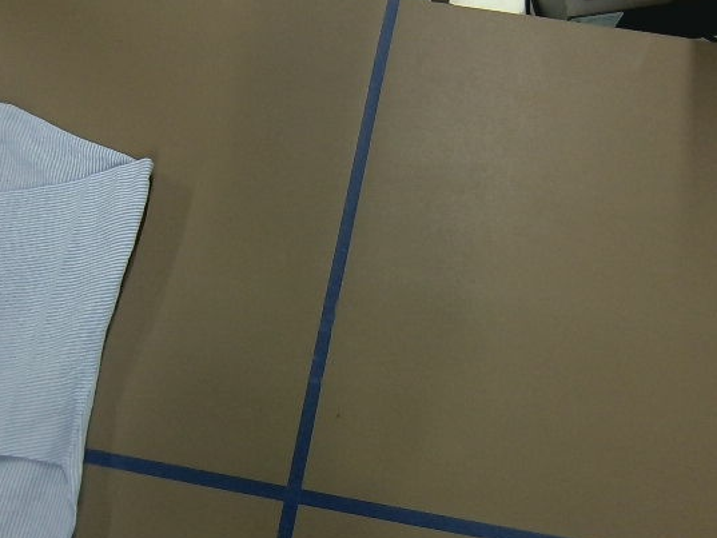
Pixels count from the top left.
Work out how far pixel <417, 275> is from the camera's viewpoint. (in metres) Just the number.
0.457

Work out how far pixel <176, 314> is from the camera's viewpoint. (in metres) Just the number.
0.453

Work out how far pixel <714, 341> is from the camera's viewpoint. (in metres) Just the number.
0.443

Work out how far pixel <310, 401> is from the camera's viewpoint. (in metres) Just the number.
0.436

